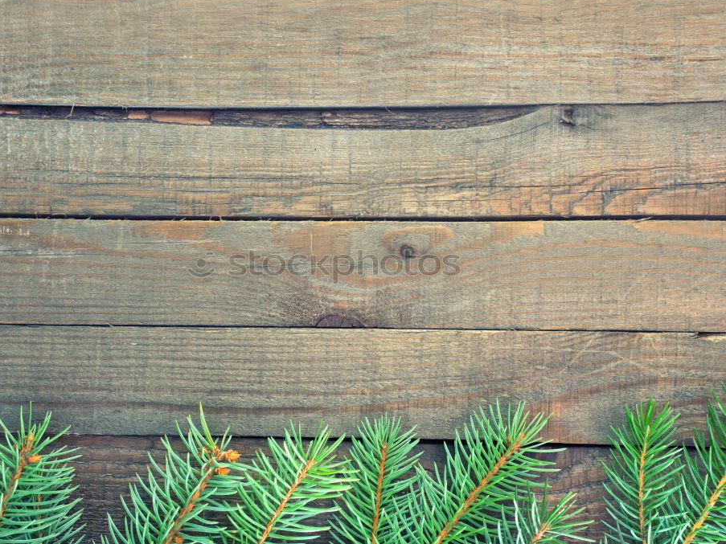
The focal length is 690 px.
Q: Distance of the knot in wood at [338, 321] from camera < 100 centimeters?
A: Yes
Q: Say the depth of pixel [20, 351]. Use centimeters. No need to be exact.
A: About 57 centimeters
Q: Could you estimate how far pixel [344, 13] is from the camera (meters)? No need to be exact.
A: About 0.58 meters
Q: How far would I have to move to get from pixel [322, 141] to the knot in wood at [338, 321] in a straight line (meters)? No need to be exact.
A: About 0.15 meters
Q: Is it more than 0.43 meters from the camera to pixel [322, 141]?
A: Yes
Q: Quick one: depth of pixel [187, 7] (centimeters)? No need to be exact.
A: About 58 centimeters
